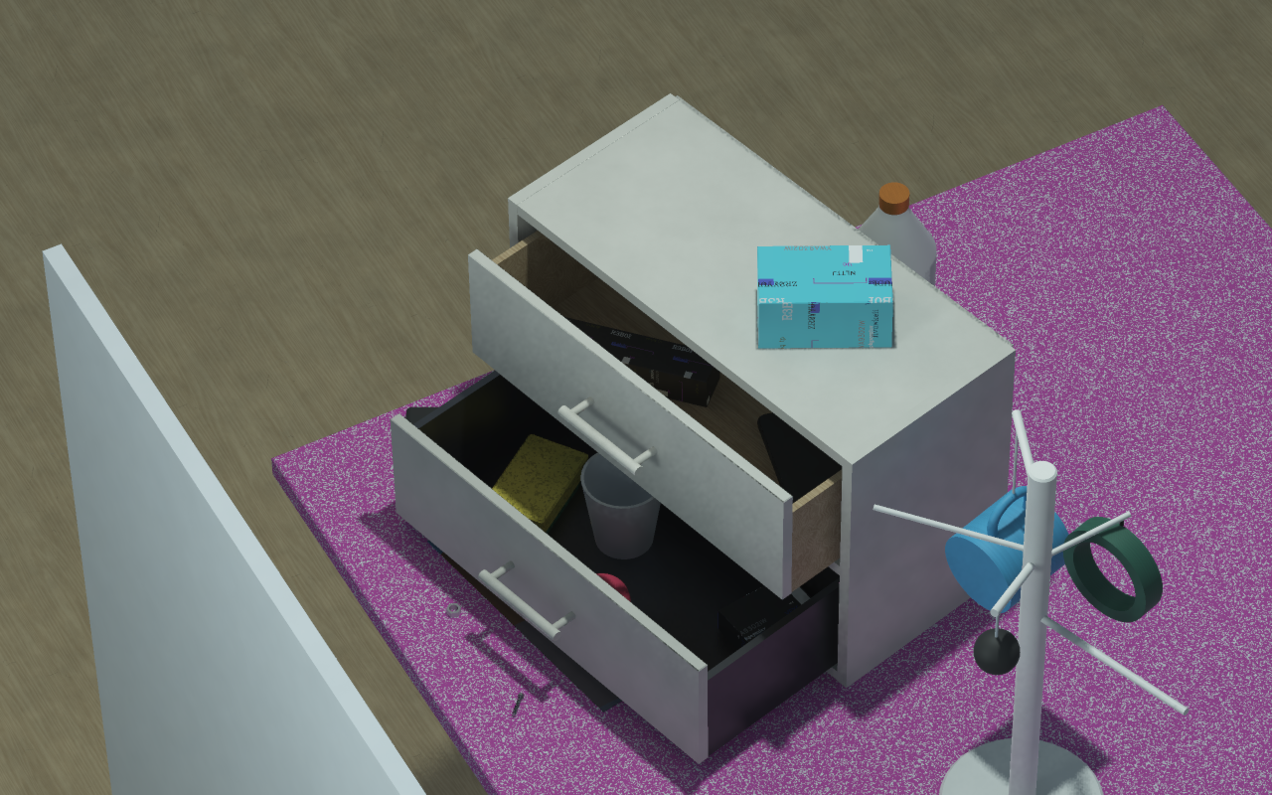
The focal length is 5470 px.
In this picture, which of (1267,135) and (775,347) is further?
(1267,135)

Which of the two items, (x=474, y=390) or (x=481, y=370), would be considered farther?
(x=481, y=370)

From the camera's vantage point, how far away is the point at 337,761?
16.169ft

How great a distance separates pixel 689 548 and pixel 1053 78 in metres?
1.958

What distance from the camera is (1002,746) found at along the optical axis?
5.295 meters

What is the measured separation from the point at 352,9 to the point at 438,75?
177 millimetres

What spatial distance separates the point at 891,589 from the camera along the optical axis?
5320mm

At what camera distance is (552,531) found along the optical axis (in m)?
5.490

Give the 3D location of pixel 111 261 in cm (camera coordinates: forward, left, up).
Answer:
(705.9, 67.7, 17.5)

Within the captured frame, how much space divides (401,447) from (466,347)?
1529 millimetres

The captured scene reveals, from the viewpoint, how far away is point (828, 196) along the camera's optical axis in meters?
7.127

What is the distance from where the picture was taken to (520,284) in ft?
17.442

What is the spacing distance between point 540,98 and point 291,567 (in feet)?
2.878

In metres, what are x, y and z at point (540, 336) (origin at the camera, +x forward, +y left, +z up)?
(5.319, 0.093, 0.059)

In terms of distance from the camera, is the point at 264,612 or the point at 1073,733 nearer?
the point at 264,612

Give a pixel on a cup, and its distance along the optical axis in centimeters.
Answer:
[618, 510], 539.2 centimeters

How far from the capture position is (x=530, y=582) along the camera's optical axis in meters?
5.360

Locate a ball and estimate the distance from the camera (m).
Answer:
(997, 652), 4.952 m

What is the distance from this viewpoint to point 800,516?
5159mm
